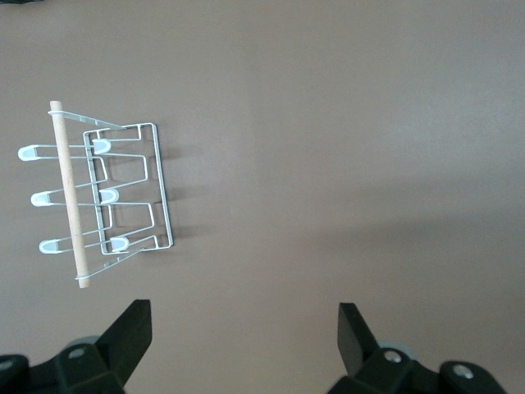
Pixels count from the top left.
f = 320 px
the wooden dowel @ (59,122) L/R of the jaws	Left
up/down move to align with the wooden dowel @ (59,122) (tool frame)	Up: 5.6 inches
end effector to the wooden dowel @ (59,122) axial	10.1 inches
